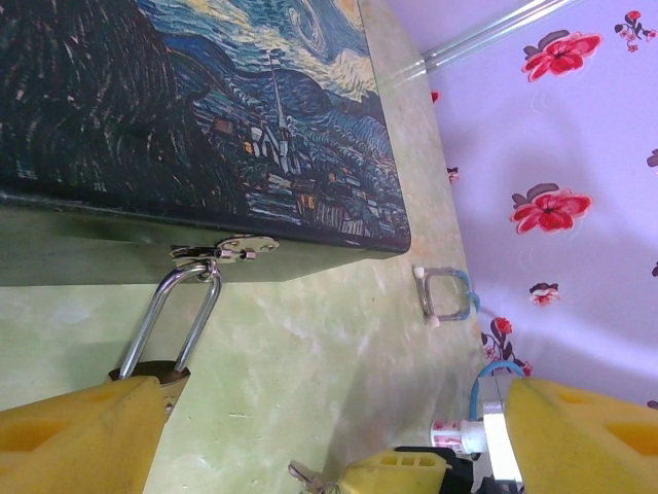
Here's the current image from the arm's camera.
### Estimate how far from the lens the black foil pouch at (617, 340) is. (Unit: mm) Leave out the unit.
not in view

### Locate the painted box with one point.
(186, 113)

